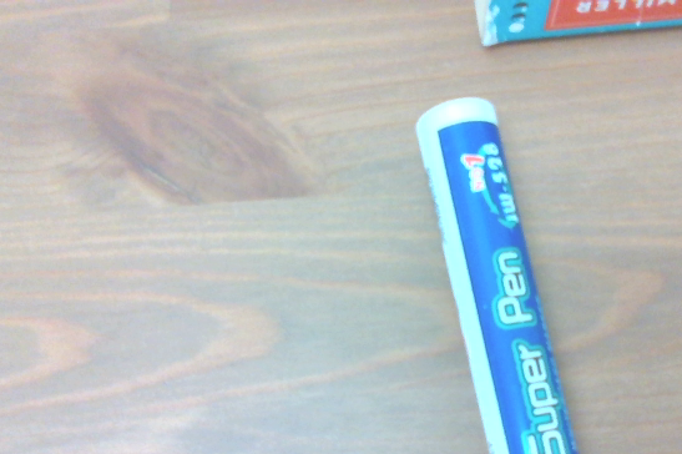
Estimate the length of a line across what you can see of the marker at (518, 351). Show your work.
Physical size ≈ 1.6 cm
Opposite edges: (469, 363), (550, 344)
Apparent size = √((550 − 469)² + (363 − 344)²) = 83 px
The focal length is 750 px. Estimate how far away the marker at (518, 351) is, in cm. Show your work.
Depth = focal length × physical size ÷ apparent size = 750 × 1.6 ÷ 83 = 14.5 cm
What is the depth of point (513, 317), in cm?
14.6
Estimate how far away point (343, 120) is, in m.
0.172
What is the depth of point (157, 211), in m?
0.168
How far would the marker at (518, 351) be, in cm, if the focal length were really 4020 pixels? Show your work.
Depth = focal length × physical size ÷ apparent size = 4020 × 1.6 ÷ 83 = 77.5 cm
